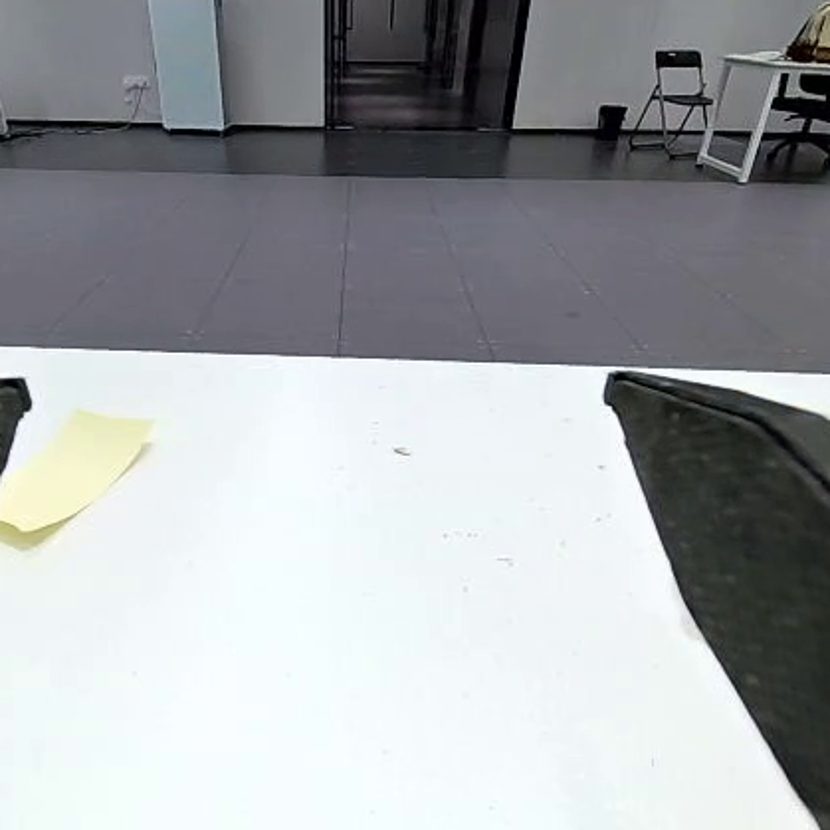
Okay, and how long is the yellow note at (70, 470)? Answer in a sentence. The longest side of the yellow note at (70, 470) is approximately 81 millimetres.
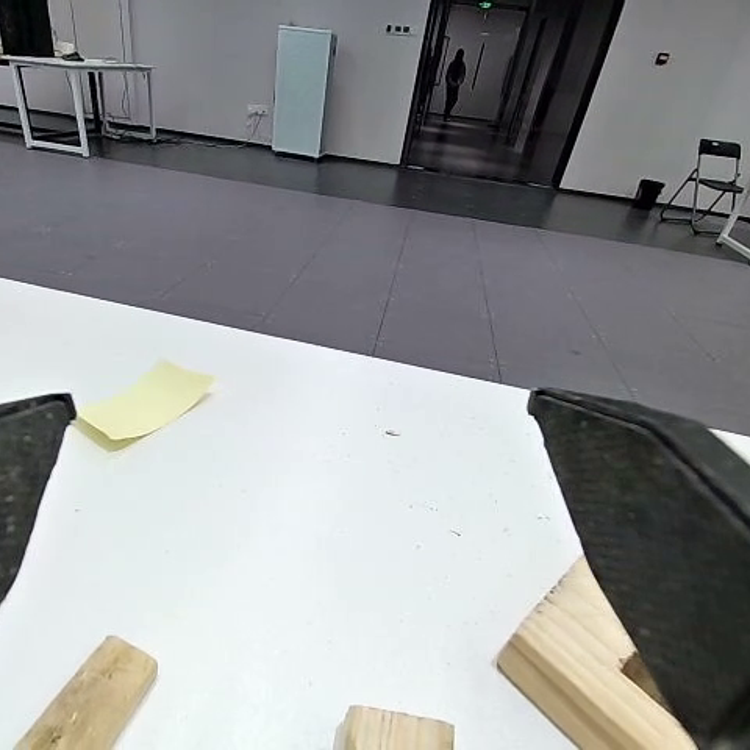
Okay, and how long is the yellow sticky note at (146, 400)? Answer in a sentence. The longest side of the yellow sticky note at (146, 400) is approximately 84 millimetres.
